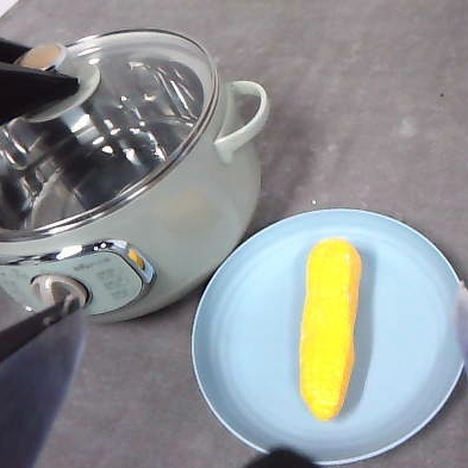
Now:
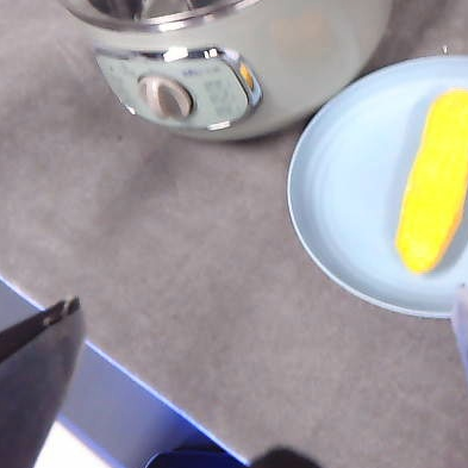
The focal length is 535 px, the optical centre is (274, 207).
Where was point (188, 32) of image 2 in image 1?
[77, 232]
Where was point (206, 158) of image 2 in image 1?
[111, 340]
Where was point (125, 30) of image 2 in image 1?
[14, 239]
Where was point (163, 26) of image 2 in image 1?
[52, 230]
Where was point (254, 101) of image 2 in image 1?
[148, 280]
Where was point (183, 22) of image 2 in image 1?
[72, 224]
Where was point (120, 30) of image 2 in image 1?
[9, 240]
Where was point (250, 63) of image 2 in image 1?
[139, 247]
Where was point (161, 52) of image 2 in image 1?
[52, 254]
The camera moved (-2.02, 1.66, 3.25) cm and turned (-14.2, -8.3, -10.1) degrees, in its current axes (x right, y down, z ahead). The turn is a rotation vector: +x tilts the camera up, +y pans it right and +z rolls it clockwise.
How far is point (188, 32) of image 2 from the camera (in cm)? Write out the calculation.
Same point in image 1: (77, 232)
Lens distortion: small
Corrected for the turn = (77, 232) rotated by (14.2, 8.3, 10.1) degrees = (167, 72)
Shift in y = 72 - 32 = 40 px
Pixels from centre = 72 - 207 = -135 px
Depth = (focal length * move down - pixels from centre * move ahead) / shift = (535 * 1.66 - (-135) * 3.25) / 40 = (888.1 - (-438.75)) / 40 = 1326.85 / 40 = 33.2 cm
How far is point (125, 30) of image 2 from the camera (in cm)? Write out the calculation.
Same point in image 1: (14, 239)
Lens distortion: small
Corrected for the turn = (14, 239) rotated by (14.2, 8.3, 10.1) degrees = (109, 69)
Shift in y = 69 - 30 = 39 px
Pixels from centre = 69 - 207 = -138 px
Depth = (focal length * move down - pixels from centre * move ahead) / shift = (535 * 1.66 - (-138) * 3.25) / 39 = (888.1 - (-448.5)) / 39 = 1336.6 / 39 = 34.3 cm
